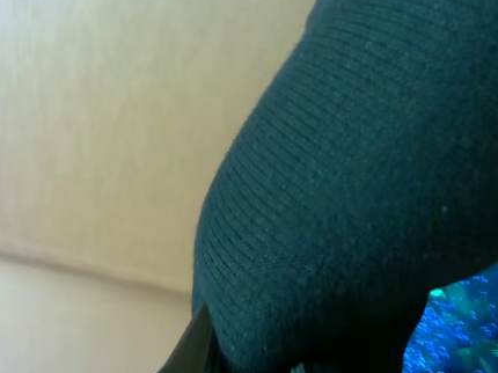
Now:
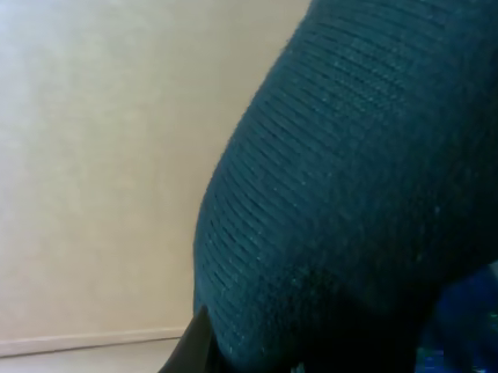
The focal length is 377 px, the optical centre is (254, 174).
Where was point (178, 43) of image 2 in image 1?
[272, 64]
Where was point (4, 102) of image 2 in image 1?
[126, 63]
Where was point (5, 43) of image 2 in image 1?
[149, 24]
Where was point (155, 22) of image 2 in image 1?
[262, 45]
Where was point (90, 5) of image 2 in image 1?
[223, 19]
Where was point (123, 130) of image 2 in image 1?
[203, 111]
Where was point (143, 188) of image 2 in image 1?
[197, 158]
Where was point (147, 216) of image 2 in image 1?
[190, 180]
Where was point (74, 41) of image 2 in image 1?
[199, 38]
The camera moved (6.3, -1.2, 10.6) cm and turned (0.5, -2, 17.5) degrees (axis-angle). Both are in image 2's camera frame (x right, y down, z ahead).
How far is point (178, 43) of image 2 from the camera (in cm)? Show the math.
Same point in image 1: (272, 64)
Lens distortion: small
With the camera's turn undone = (272, 64) rotated by (-0.5, 2, -17.5) degrees = (252, 65)
Disparity in x = 252 - 178 = 74 px
Pixels from centre = 252 - 254 = -2 px
Depth = (focal length * move right - pixels from centre * move ahead) / disparity = (377 * 6.3 - (-2) * 10.6) / 74 = (2375.1 - (-21.2)) / 74 = 2396.3 / 74 = 32.4 cm
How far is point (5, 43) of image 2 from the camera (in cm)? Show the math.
Same point in image 1: (149, 24)
Lens distortion: small
With the camera's turn undone = (149, 24) rotated by (-0.5, 2, -17.5) degrees = (124, 65)
Disparity in x = 124 - 5 = 119 px
Pixels from centre = 124 - 254 = -130 px
Depth = (focal length * move right - pixels from centre * move ahead) / disparity = (377 * 6.3 - (-130) * 10.6) / 119 = (2375.1 - (-1378)) / 119 = 3753.1 / 119 = 31.5 cm
